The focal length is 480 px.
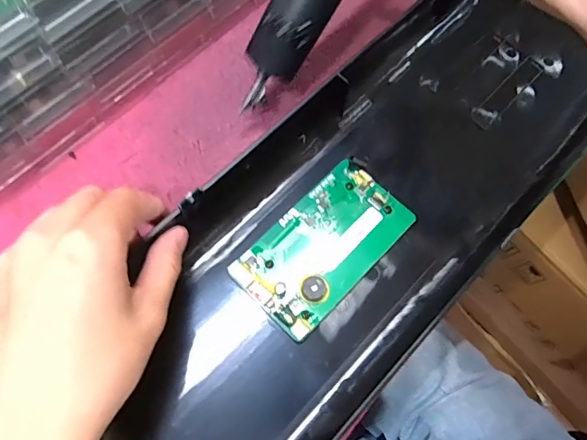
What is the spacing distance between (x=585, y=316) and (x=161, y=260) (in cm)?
54.5

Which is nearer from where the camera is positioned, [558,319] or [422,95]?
[422,95]

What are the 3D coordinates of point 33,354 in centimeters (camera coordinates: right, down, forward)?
(-10.2, 5.3, 18.7)

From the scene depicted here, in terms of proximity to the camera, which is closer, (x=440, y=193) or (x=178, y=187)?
(x=178, y=187)

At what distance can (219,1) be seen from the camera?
1.094ft

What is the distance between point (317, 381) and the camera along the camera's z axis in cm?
26.7

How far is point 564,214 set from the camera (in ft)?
1.928

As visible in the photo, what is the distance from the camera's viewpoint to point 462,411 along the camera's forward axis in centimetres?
43.0

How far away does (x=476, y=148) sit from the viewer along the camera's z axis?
380 millimetres

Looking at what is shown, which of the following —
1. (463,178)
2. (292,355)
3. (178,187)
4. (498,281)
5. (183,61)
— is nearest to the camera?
(292,355)

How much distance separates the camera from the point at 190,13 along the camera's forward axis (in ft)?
1.084

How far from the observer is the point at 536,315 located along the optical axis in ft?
2.153

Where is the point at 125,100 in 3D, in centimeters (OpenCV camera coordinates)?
(-11.8, -8.4, 33.5)

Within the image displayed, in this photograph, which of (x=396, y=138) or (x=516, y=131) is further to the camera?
(x=396, y=138)

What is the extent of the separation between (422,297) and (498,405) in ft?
0.743

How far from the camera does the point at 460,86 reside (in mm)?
377

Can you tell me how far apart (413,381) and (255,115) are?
283 mm

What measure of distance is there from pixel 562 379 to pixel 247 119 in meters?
0.651

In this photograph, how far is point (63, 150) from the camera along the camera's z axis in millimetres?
317

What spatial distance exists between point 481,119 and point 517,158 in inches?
1.59

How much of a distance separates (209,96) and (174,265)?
0.466 ft

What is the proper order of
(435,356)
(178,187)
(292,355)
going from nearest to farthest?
(292,355) < (178,187) < (435,356)

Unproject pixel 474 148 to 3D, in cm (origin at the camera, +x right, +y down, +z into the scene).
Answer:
(14.4, -5.7, 38.1)
